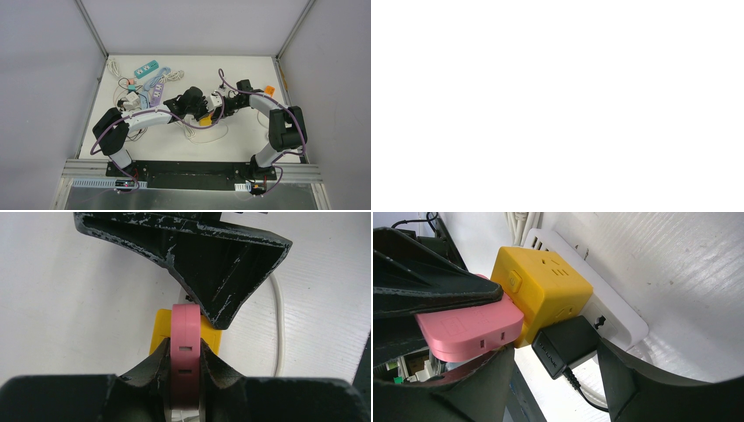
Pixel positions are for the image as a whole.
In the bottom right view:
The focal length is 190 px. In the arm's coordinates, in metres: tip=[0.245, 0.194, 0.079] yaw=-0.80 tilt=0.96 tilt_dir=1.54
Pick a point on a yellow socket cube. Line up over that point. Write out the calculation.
Yellow socket cube: pixel (548, 295)
Where the gripper would land: (555, 339)
Offset right in the image ≈ 0.017 m (as if seen from straight overhead; perspective puts the point's pixel left of the landing spot)
Offset up in the image ≈ 0.039 m
Image right, in the arm's axes = (cos(yaw), sin(yaw)) = (cos(-0.80), sin(-0.80)) = (0.697, -0.717)
Image up, in the arm's axes = (-sin(yaw), cos(yaw)) = (0.717, 0.697)
Move = offset right × image right + offset up × image up = 0.017 × (0.697, -0.717) + 0.039 × (0.717, 0.697) = (0.040, 0.015) m
Goal = tip + move = (0.245, 0.194) + (0.040, 0.015) = (0.285, 0.209) m
Length of the move = √(0.040² + 0.015²) = 0.043 m
Lined up before moving (within 0.02 m)? 0.043 ≥ 0.02, so no
